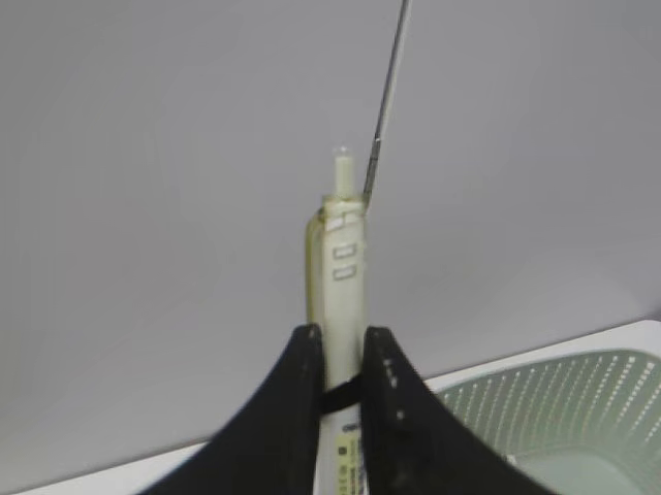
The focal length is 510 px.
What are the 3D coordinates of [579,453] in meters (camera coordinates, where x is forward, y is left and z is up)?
(0.365, -0.178, -0.160)

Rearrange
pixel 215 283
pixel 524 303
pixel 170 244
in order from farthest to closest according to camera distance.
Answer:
pixel 524 303, pixel 215 283, pixel 170 244

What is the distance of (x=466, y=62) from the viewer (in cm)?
27.7

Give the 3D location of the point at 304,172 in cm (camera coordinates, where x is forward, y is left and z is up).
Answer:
(27.3, 1.4, 3.1)

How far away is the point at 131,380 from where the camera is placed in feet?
0.999

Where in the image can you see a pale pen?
[340,249]

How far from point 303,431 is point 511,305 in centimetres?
38.0

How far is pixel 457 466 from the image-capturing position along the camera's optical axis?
6.7 cm

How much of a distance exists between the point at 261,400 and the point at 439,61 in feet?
0.752

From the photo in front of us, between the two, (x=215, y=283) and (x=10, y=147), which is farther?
(x=215, y=283)

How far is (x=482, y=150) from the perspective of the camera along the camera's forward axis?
0.317 m

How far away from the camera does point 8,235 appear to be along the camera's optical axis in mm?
229

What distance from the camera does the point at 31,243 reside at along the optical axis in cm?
23.5

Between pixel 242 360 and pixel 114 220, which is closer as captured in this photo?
pixel 114 220

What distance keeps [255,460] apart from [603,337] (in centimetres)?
51.7

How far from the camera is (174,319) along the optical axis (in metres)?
0.292

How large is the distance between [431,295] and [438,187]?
93 millimetres

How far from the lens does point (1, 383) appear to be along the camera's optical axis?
0.883 ft
